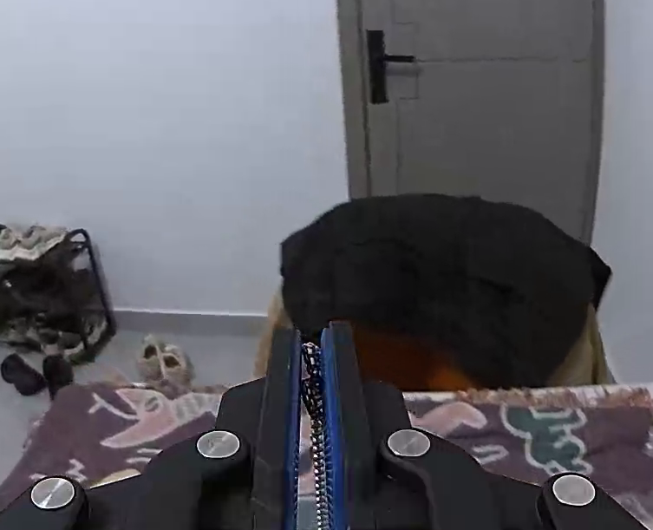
Out of point <206, 312> and point <506, 21>, the one further from the camera is point <206, 312>.
Looking through the camera, point <176, 291> is about 6.8 feet away.
Between point <551, 79> and point <76, 175>, the one that lies farther from the camera is point <76, 175>.
The estimated depth of point <500, 322> from the camera is 2.4 feet.
